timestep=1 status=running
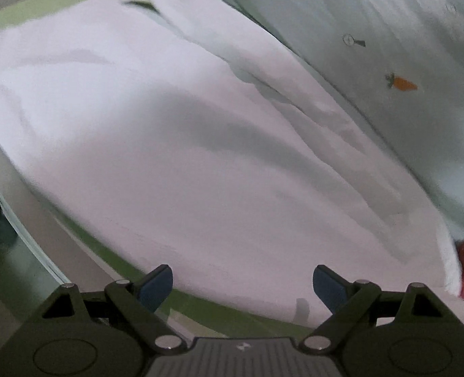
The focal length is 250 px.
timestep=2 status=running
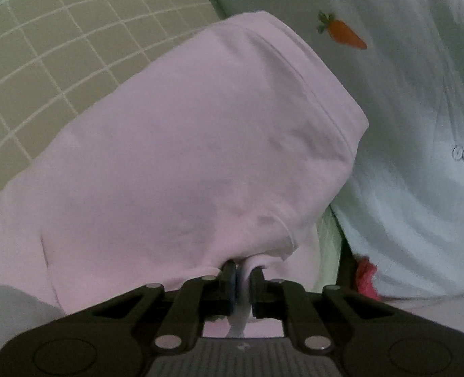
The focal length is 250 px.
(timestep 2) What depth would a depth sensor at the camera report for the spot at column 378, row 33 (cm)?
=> 25.4
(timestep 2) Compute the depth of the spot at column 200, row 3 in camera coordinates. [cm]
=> 28.2
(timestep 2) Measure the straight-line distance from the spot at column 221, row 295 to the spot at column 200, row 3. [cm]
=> 35.9
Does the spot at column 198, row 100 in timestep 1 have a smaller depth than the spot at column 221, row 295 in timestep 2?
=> No.
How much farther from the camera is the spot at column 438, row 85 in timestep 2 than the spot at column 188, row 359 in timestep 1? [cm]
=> 21.4
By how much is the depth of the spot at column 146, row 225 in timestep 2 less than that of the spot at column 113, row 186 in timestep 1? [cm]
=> 3.9
